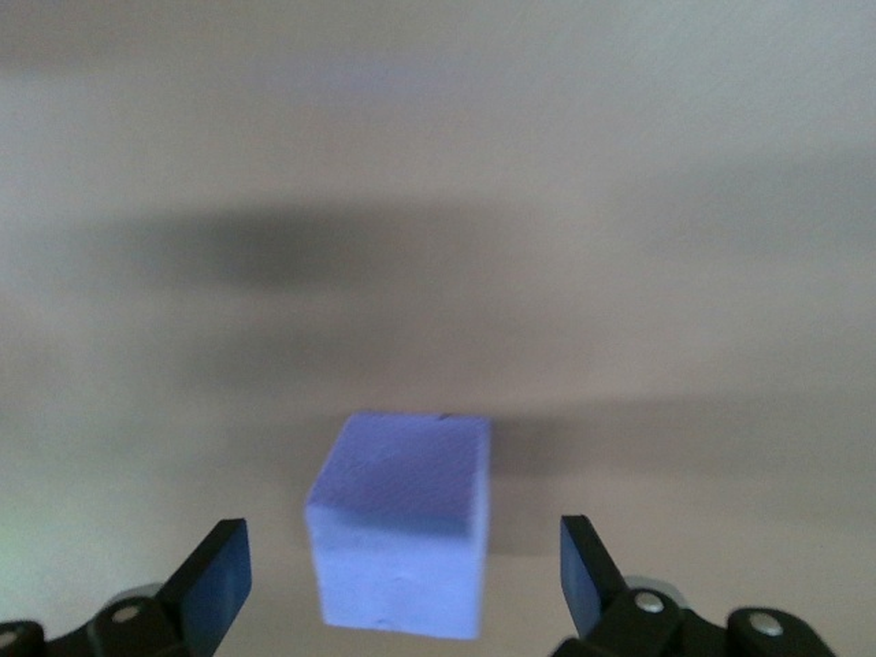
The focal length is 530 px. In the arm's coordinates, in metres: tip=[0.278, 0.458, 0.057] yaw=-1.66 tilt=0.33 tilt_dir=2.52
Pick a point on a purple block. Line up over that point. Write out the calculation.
Purple block: pixel (397, 513)
Going straight down, the gripper lands at: (416, 490)
Offset right in the image: about -0.005 m
Offset up in the image: about -0.003 m
Image right, in the arm's axes = (cos(yaw), sin(yaw)) = (cos(-1.66), sin(-1.66)) = (-0.089, -0.996)
Image up, in the arm's axes = (-sin(yaw), cos(yaw)) = (0.996, -0.089)
Move = offset right * image right + offset up * image up = -0.005 * (-0.089, -0.996) + (-0.003) * (0.996, -0.089) = (-0.003, 0.005) m
New position = tip + move = (0.278, 0.458) + (-0.003, 0.005) = (0.275, 0.463) m
Distance to move = sqrt((-0.003)^2 + 0.005^2) = 0.006 m
Lined up already (within 0.02 m)? 0.006 < 0.02, so yes
